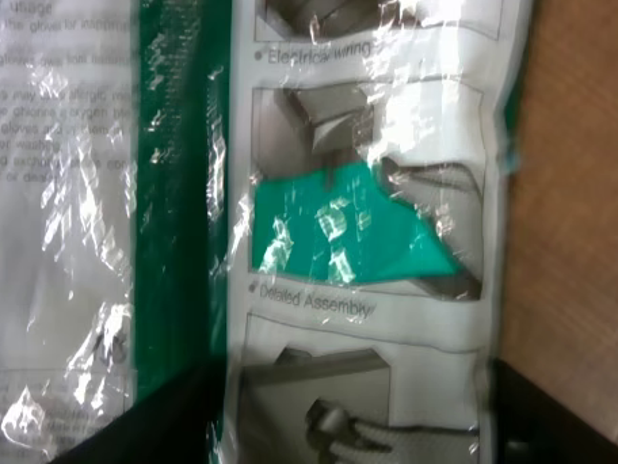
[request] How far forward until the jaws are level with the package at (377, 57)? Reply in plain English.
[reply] I'd say 34 mm.
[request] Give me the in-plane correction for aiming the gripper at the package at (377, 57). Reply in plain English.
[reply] Roughly 6 mm right and 63 mm up.
